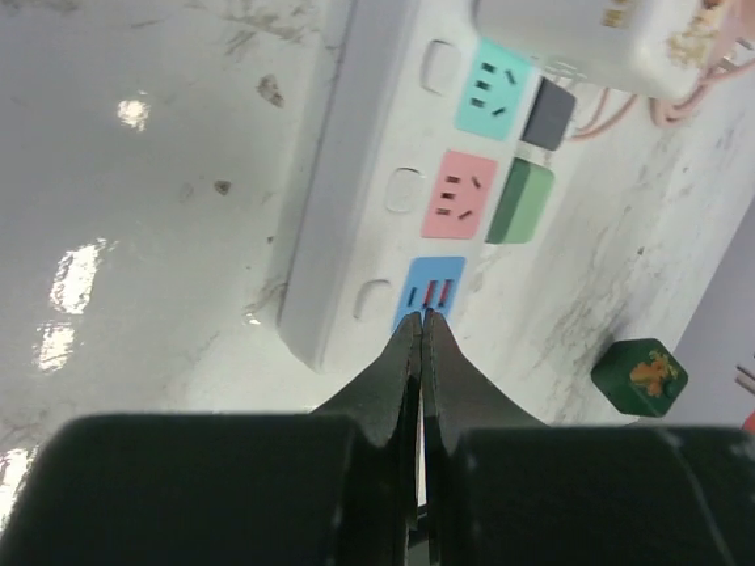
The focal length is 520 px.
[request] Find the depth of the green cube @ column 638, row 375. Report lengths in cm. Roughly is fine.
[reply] The green cube @ column 638, row 375 lies at roughly 46 centimetres from the camera.
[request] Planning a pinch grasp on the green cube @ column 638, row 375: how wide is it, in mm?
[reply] A gripper closing on the green cube @ column 638, row 375 needs an opening of about 75 millimetres.
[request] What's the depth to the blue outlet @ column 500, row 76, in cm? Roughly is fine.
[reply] In camera coordinates, the blue outlet @ column 500, row 76 has a depth of 19 centimetres.
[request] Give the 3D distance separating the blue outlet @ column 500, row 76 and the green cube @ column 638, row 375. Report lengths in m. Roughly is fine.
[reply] Measured point to point, the blue outlet @ column 500, row 76 and the green cube @ column 638, row 375 are 0.37 metres apart.
